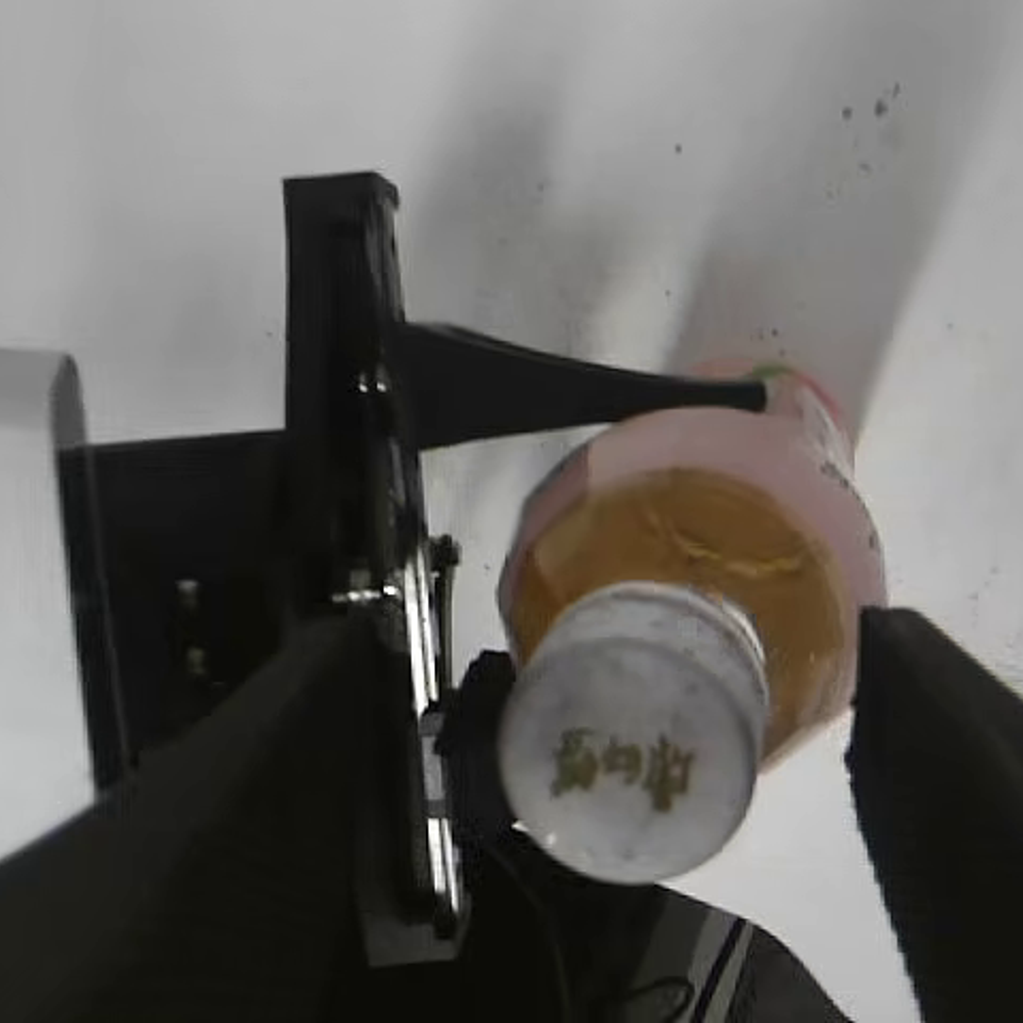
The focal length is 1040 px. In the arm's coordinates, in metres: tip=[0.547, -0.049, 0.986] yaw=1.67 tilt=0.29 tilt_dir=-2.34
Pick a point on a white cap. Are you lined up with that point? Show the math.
White cap: pixel (636, 708)
Going straight down, the gripper lands at: (615, 690)
Error right in the picture ≈ 0.004 m
Error up in the picture ≈ 0.001 m
Picture right, in the arm's axes = (cos(yaw), sin(yaw)) = (cos(1.67), sin(1.67)) = (-0.099, 0.995)
Picture up, in the arm's axes = (-sin(yaw), cos(yaw)) = (-0.995, -0.099)
Move = error right × picture right + error up × picture up = 0.004 × (-0.099, 0.995) + 0.001 × (-0.995, -0.099) = (-0.001, 0.004) m
Target = tip + move = (0.547, -0.049) + (-0.001, 0.004) = (0.546, -0.045) m
Distance to move = √((-0.001)² + 0.004²) = 0.004 m
Lined up (within 0.02 m)? 0.004 < 0.02, so yes
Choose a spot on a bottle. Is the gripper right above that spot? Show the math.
Bottle: pixel (693, 570)
Going straight down, the gripper lands at: (615, 690)
Error right in the picture ≈ 0.005 m
Error up in the picture ≈ 0.004 m
Picture right, in the arm's axes = (cos(yaw), sin(yaw)) = (cos(1.67), sin(1.67)) = (-0.099, 0.995)
Picture up, in the arm's axes = (-sin(yaw), cos(yaw)) = (-0.995, -0.099)
Move = error right × picture right + error up × picture up = 0.005 × (-0.099, 0.995) + 0.004 × (-0.995, -0.099) = (-0.004, 0.005) m
Target = tip + move = (0.547, -0.049) + (-0.004, 0.005) = (0.543, -0.044) m
Distance to move = √((-0.004)² + 0.005²) = 0.006 m
Lined up (within 0.02 m)? 0.006 < 0.02, so yes
